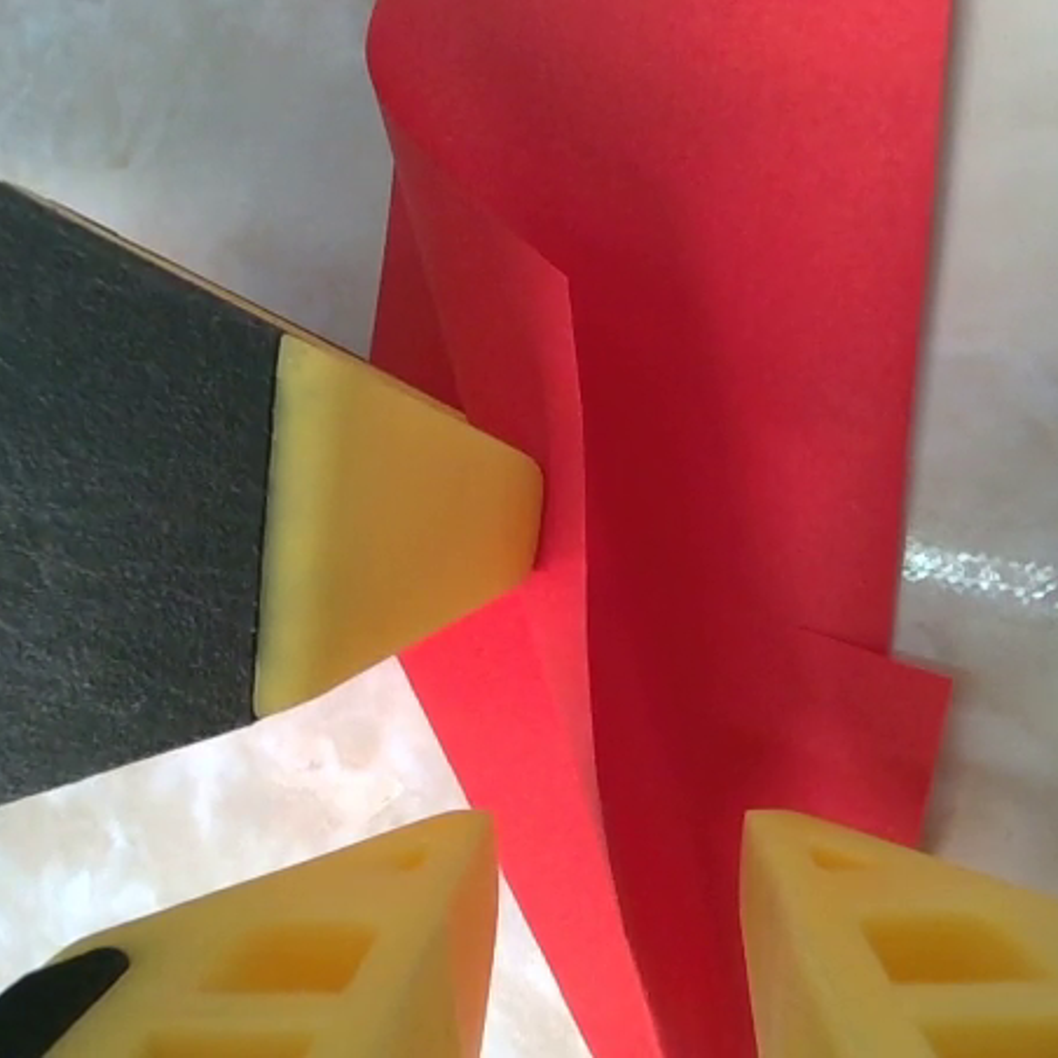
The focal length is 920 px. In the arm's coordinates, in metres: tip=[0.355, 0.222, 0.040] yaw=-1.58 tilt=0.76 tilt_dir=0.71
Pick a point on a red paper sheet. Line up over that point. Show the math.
Red paper sheet: pixel (665, 139)
Spot straight below the gripper: (744, 799)
Error right in the image ≈ -0.008 m
Error up in the image ≈ 0.089 m
Image right, in the arm's axes = (cos(yaw), sin(yaw)) = (cos(-1.58), sin(-1.58)) = (-0.009, -1.000)
Image up, in the arm's axes = (-sin(yaw), cos(yaw)) = (1.000, -0.009)
Move = error right × image right + error up × image up = -0.008 × (-0.009, -1.000) + 0.089 × (1.000, -0.009) = (0.089, 0.007) m
New position = tip + move = (0.355, 0.222) + (0.089, 0.007) = (0.444, 0.229) m
Length of the move = √(0.089² + 0.007²) = 0.089 m
Already lined up (within 0.02 m)? 0.089 ≥ 0.02, so no
